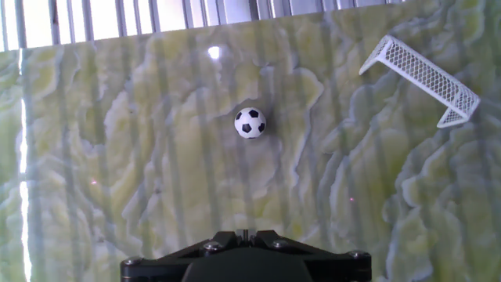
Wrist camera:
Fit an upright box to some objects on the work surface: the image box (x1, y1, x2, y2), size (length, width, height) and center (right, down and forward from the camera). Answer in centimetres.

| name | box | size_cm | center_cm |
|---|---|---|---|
| white toy soccer goal | [359, 35, 480, 128] | [12.5, 7.2, 6.7] | [18.6, -7.4, 38.9] |

